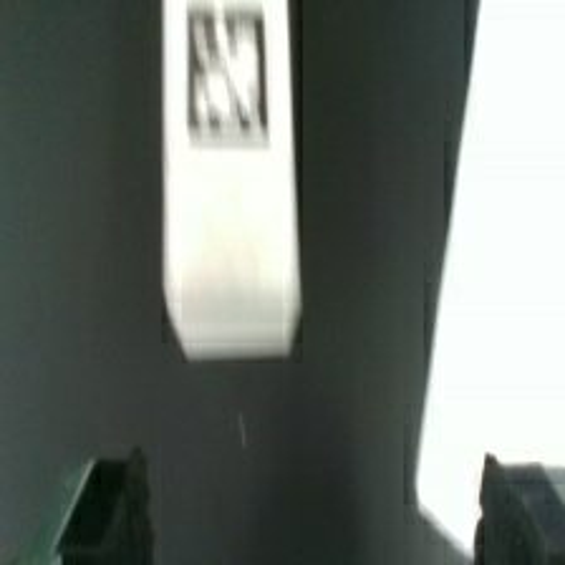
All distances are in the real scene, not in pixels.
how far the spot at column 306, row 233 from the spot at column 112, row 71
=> Approximately 6.9 cm.
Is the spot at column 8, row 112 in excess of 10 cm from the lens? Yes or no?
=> Yes.
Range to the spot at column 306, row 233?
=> 12.9 cm, roughly.
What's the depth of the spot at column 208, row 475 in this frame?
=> 11.7 cm.
